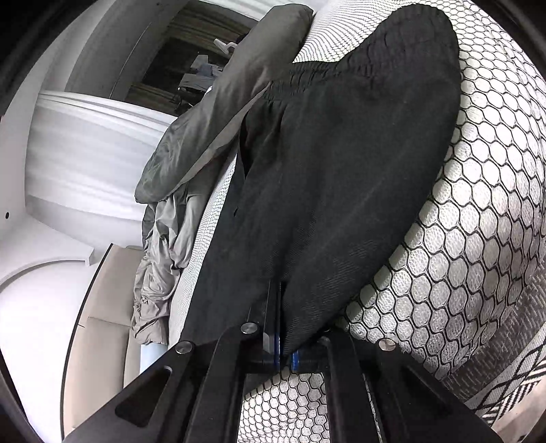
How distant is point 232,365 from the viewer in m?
0.059

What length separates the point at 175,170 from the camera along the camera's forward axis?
24.03 inches

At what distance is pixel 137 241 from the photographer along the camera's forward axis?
5.932 feet

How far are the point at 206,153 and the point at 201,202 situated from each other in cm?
23.8

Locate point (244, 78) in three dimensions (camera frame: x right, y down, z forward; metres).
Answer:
(-0.089, -0.392, 0.415)

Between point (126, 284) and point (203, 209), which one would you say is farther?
point (126, 284)

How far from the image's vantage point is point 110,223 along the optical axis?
1.641 meters

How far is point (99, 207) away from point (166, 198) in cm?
156.9

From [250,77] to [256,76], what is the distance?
0.014 meters

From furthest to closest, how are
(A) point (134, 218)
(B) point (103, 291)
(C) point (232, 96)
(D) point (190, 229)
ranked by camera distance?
(A) point (134, 218) → (B) point (103, 291) → (D) point (190, 229) → (C) point (232, 96)

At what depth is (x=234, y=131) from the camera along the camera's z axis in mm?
537

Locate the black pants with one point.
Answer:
[341, 153]

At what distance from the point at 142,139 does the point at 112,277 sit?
49.25 inches

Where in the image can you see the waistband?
(307, 78)

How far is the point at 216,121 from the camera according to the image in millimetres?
492

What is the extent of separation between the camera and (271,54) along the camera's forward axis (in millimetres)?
388

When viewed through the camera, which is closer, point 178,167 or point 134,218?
point 178,167

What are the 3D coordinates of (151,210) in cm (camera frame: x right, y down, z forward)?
(-74.7, -13.7, 105.4)

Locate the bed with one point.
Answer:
(478,204)

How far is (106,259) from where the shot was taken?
1.539 m
